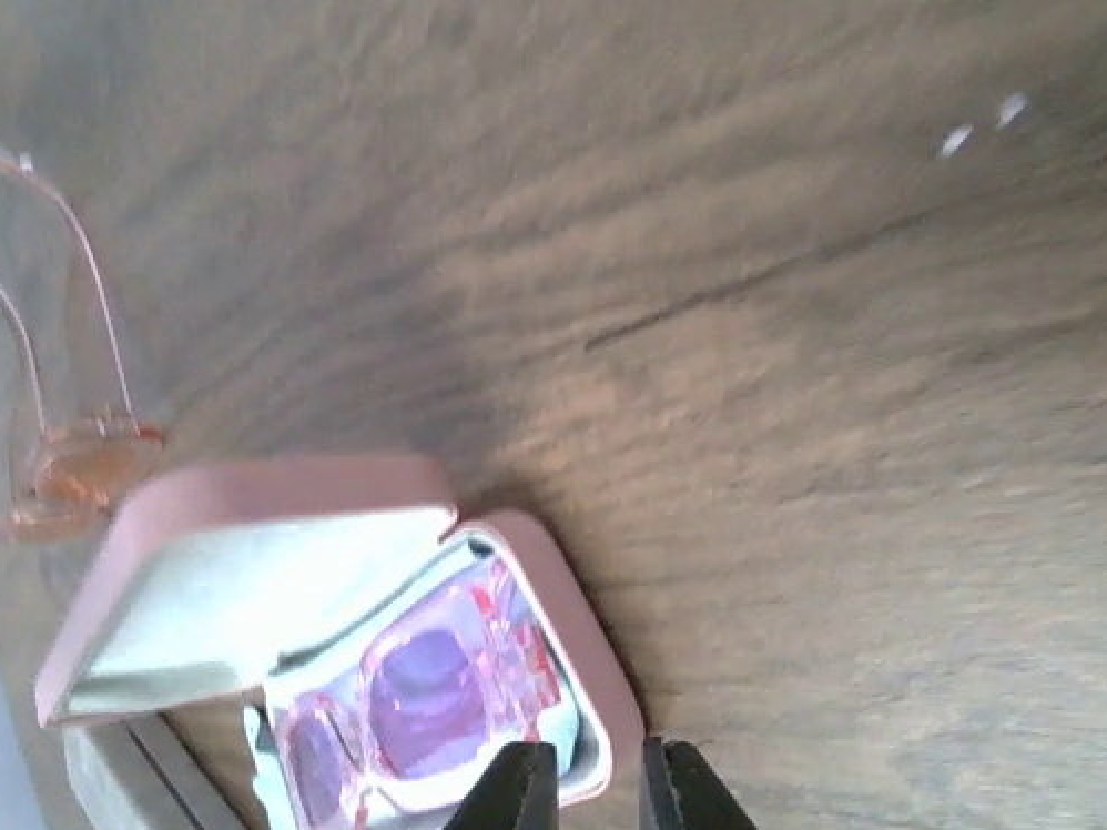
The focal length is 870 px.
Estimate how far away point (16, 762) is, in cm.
71.3
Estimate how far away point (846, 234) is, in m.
0.142
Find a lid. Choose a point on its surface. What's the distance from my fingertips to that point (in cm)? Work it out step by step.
Where the fingertips would meet: at (597, 791), depth: about 9.5 cm
Lid: at (229, 567), depth: about 18.5 cm
Forward = object depth - fingertip depth = 18.5 - 9.5 = 9.0 cm
Right of the fingertips: about -7.7 cm
Down from the fingertips: about -1.6 cm
Distance = sqrt(forward^2 + right^2 + down^2) = sqrt(9.0^2 + (-7.7)^2 + (-1.6)^2) = 12.0 cm
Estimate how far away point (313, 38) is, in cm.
22.6
